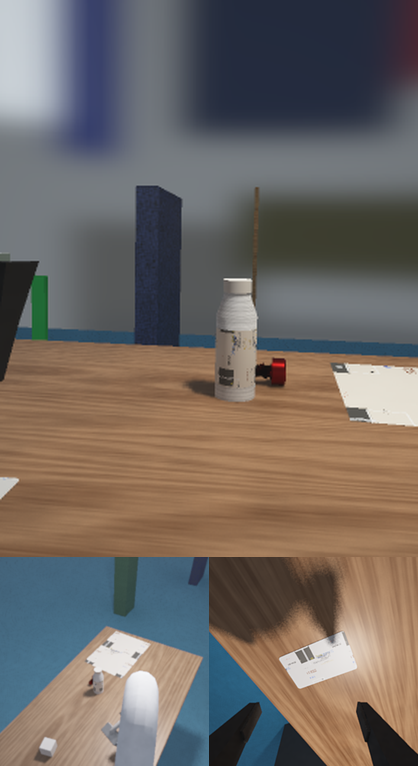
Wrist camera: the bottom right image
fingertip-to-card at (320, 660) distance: 7.1 centimeters
